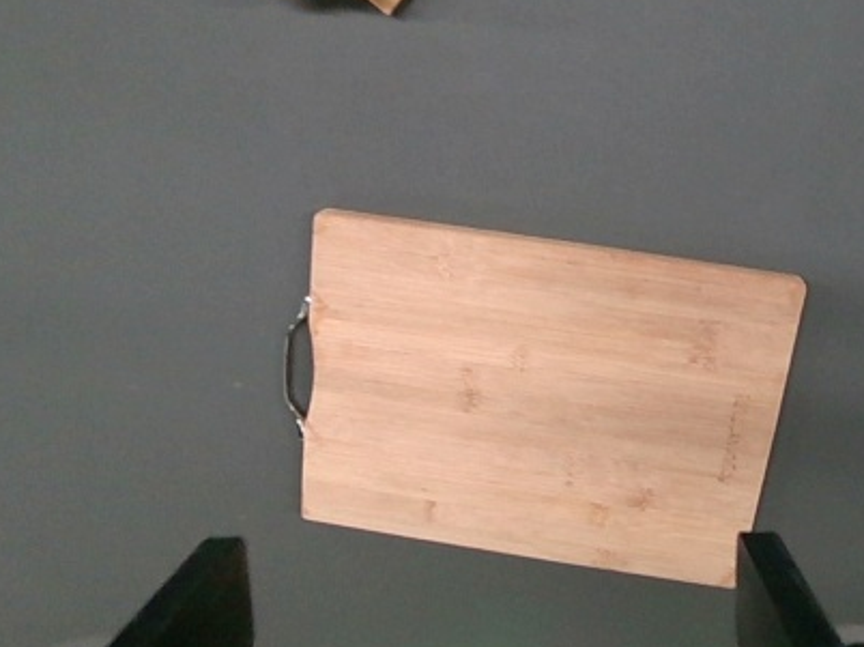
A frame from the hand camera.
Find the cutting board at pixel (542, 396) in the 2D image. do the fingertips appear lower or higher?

Lower.

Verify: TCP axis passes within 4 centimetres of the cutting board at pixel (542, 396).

No.

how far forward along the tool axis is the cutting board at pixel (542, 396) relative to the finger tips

Around 41.1 centimetres.

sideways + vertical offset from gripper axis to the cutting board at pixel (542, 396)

0.6 centimetres to the right and 5.9 centimetres down.

